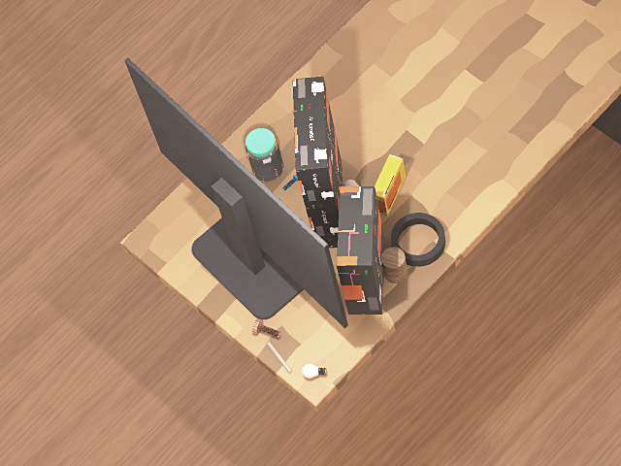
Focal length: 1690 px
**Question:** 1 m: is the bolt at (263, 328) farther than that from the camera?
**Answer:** Yes

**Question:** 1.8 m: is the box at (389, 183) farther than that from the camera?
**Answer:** Yes

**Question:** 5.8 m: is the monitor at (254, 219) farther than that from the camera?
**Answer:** No

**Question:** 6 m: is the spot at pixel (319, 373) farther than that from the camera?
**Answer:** No

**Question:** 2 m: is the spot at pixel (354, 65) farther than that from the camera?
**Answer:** Yes

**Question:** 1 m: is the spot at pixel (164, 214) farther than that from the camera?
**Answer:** Yes

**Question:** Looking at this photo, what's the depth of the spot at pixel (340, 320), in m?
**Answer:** Approximately 2.95 m.

